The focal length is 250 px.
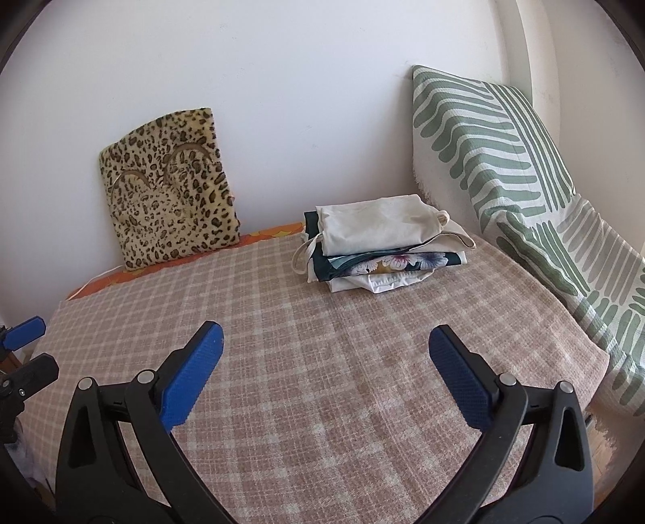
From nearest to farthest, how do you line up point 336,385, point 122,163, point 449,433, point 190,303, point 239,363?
point 449,433 → point 336,385 → point 239,363 → point 190,303 → point 122,163

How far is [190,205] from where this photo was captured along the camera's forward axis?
524 millimetres

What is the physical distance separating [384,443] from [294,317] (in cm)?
21.2

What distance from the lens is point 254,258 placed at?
49.3cm

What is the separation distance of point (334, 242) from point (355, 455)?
280 mm

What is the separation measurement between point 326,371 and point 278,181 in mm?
509

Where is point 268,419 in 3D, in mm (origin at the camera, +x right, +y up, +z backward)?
(-60, -175, -216)

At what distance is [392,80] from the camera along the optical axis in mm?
566

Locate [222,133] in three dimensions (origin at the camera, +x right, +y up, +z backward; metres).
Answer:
(-0.257, 0.304, -0.536)

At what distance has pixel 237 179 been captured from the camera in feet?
1.98

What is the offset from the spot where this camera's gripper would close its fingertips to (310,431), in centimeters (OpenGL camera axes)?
(-1.6, -14.0, -7.3)

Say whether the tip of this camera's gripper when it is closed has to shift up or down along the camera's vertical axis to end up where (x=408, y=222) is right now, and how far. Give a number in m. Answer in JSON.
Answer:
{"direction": "up", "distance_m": 0.089}

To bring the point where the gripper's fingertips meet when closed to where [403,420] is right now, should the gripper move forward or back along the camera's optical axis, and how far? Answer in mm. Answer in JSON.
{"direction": "forward", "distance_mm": 70}

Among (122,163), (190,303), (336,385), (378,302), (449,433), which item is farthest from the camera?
(122,163)

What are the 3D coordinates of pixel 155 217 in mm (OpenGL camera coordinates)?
(-426, 94, -514)

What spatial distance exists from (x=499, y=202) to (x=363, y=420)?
0.51m

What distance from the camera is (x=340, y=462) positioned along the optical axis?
0.17 meters

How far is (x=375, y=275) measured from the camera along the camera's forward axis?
0.35 m

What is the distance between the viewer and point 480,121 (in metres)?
0.51

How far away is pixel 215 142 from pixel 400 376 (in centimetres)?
57.6

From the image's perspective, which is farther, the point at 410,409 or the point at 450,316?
the point at 450,316

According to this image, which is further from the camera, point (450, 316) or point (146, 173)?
point (146, 173)

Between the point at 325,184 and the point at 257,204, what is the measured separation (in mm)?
195

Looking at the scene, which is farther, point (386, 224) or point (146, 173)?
point (146, 173)

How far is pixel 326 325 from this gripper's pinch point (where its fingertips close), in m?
0.21

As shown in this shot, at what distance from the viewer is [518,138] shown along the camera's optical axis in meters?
0.53

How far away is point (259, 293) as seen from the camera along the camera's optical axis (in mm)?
399
